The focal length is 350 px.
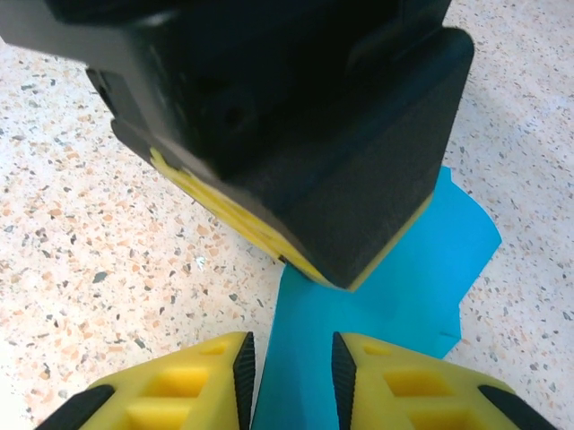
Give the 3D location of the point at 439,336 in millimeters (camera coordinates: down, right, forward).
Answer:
(48, 62, 142)

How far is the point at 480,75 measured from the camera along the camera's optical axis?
24.0cm

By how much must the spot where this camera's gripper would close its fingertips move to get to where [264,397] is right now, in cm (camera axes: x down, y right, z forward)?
(2.5, -0.9, 2.3)

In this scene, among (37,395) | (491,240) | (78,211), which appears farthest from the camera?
(491,240)

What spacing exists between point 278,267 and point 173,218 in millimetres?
47

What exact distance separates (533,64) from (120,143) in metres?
0.291

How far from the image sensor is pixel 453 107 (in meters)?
0.072

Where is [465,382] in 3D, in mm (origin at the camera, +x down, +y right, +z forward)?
(29, 32, 62)

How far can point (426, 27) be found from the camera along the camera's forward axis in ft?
0.208

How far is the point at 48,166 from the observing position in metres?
0.143

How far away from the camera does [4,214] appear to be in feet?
0.427

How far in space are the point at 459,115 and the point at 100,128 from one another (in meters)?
0.200

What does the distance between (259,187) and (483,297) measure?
150 mm

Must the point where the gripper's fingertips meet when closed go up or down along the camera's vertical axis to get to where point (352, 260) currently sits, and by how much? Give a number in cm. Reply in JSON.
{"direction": "up", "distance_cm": 2.7}

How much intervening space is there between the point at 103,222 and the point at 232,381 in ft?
0.324

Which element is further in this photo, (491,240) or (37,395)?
(491,240)

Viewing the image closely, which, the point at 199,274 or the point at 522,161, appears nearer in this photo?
the point at 199,274

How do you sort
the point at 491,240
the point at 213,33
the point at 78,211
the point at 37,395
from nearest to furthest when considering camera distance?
the point at 213,33 < the point at 37,395 < the point at 78,211 < the point at 491,240

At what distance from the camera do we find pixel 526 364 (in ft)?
0.478

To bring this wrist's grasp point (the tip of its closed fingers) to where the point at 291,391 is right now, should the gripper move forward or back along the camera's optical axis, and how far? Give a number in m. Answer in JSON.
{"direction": "forward", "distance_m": 0.026}

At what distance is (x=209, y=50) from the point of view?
0.035 meters

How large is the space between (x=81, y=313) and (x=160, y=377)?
0.070 meters

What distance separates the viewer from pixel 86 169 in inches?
5.74

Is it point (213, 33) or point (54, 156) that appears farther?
point (54, 156)

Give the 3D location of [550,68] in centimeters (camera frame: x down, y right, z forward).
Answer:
(-11.4, 19.9, 26.4)

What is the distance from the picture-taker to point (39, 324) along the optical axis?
0.116m

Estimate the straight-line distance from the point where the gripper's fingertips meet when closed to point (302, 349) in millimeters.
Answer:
33
